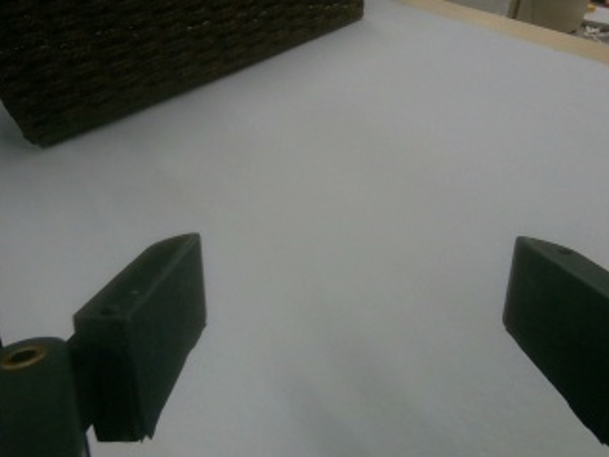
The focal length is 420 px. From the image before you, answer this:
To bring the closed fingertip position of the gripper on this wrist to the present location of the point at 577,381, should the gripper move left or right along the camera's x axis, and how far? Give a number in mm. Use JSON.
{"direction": "right", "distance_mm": 39}

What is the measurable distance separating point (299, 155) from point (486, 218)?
5.45 inches

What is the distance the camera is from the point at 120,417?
0.225ft

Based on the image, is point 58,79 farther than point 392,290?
Yes

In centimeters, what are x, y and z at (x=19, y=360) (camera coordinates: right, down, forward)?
(-4.3, 2.0, 6.4)

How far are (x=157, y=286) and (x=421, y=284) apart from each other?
6.78 inches

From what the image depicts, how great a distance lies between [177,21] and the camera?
356mm

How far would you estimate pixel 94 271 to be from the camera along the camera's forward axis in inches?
9.82

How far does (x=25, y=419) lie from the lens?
5.2cm

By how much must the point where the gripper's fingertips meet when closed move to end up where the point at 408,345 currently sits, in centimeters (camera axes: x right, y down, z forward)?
(3.8, 5.0, 8.6)

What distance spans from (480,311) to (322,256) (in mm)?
90

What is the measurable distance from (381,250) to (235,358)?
0.331 ft

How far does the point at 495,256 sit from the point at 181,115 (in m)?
0.279

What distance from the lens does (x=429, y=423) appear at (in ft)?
0.566

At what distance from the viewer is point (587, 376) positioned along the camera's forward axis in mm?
73

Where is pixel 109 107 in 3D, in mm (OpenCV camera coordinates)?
(-165, -103, 355)

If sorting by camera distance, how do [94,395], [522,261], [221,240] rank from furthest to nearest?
1. [221,240]
2. [522,261]
3. [94,395]

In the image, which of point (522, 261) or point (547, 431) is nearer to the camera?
point (522, 261)

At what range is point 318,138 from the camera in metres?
0.324

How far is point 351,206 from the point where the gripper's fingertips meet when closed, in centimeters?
15.8

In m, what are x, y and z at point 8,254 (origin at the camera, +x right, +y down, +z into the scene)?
(-0.187, 0.016, 0.265)

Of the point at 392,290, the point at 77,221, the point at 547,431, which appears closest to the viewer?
the point at 547,431

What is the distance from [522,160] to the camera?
11.17 inches

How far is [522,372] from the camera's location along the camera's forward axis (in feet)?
0.602

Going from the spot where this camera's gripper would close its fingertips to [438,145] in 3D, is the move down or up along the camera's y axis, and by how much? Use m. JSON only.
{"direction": "up", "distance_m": 0.068}

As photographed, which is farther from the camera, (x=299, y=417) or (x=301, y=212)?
(x=301, y=212)
